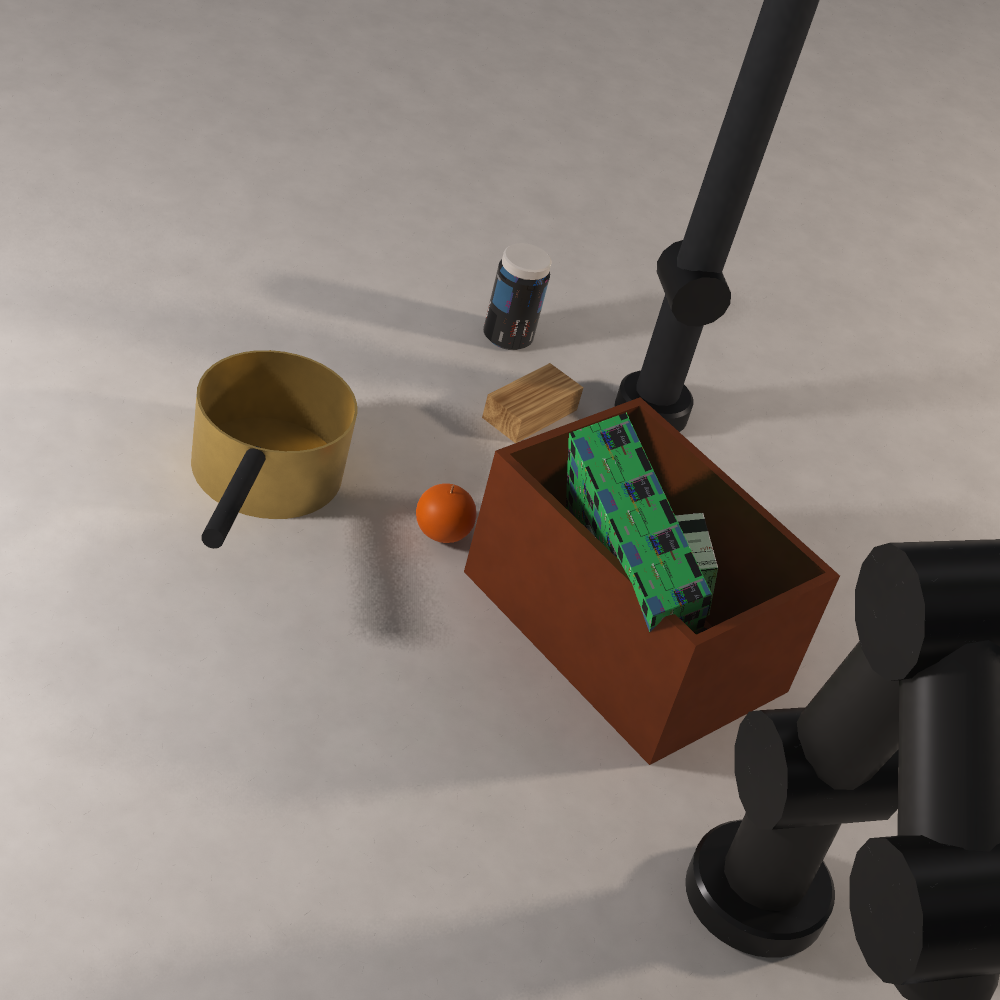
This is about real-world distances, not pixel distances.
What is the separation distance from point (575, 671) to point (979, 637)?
593 mm

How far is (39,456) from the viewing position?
195.7 cm

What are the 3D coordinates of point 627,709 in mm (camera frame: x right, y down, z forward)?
(124, 204, 1805)

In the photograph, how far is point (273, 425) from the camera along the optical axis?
2064 millimetres

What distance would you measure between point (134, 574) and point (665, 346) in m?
0.669

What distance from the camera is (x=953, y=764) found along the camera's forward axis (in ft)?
4.278

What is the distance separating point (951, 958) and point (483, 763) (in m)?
0.600

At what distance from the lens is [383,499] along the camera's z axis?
2015 millimetres

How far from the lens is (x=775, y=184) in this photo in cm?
269.6

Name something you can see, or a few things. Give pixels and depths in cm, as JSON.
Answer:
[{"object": "jar", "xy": [517, 296], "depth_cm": 220.5}, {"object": "box", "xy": [635, 521], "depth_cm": 174.0}]

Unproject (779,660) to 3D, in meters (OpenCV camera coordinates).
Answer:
(0.279, 0.160, 1.847)

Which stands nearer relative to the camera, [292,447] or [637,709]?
[637,709]

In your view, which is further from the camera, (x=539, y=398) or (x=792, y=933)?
(x=539, y=398)

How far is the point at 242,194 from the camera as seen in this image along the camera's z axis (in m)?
2.400

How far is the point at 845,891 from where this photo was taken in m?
1.736

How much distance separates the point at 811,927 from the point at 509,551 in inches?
18.95

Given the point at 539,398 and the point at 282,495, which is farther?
the point at 539,398

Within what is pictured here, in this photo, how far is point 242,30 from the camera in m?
2.720
